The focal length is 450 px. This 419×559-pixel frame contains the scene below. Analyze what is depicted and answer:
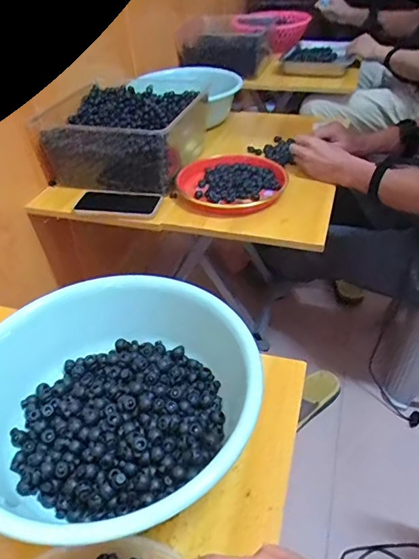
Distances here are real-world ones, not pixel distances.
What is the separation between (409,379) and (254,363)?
769mm

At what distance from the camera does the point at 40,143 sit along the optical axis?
90.9 cm

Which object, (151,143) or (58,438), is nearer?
(58,438)

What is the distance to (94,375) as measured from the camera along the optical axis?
21.34 inches

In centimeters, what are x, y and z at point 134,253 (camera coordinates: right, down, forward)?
(-18.5, -6.5, 110.3)

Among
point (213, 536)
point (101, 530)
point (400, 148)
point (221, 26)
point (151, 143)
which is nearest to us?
point (101, 530)

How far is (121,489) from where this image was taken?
42.9cm

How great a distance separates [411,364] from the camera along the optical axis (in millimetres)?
1045

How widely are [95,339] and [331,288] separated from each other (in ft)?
2.893

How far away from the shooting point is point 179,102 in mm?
984

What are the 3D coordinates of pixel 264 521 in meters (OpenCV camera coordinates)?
(0.052, 0.229, 0.423)

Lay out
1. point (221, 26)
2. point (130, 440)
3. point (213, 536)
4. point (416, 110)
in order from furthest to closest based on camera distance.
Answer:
point (221, 26), point (416, 110), point (130, 440), point (213, 536)

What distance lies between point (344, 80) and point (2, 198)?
988 millimetres

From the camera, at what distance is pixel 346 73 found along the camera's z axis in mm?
1277

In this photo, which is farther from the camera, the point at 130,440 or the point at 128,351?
the point at 128,351

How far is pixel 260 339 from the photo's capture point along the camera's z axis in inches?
46.00

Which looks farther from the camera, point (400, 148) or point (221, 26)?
point (221, 26)

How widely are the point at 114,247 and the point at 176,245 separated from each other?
0.158m

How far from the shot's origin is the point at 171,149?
2.763ft

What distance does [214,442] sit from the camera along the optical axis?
46.1 centimetres

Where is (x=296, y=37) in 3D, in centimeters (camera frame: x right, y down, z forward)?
(30.1, -84.1, 155.3)

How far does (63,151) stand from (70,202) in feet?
0.362

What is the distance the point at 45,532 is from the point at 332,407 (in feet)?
2.902
